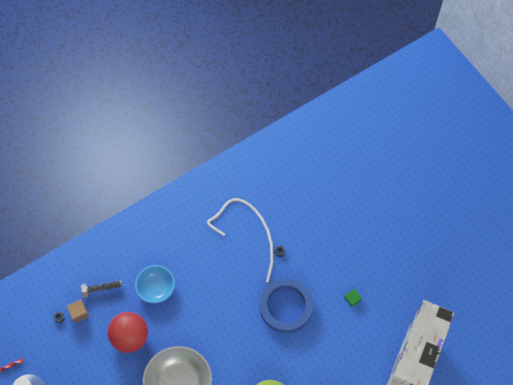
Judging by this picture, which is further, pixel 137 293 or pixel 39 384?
pixel 137 293

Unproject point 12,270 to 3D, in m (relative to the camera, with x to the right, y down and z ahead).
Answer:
(-0.673, 0.215, 2.482)

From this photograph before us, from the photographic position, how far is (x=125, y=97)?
2709mm

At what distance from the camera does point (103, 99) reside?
2.707m

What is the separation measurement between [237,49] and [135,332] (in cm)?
130.0

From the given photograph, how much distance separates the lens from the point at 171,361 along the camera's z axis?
1735mm

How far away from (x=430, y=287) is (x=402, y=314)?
80mm

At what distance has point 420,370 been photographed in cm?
154.6

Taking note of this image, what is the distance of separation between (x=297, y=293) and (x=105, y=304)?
0.384 meters

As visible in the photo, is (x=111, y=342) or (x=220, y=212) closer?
(x=111, y=342)

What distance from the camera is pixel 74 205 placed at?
256.2 cm

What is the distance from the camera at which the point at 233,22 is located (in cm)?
281.8

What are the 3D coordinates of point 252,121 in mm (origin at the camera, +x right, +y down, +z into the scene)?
(-13, -211, 2673)

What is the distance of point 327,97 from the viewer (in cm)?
198.6

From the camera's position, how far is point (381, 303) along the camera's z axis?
1.791 m

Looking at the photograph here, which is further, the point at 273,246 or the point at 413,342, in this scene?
the point at 273,246

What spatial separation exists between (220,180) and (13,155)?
96.9 cm
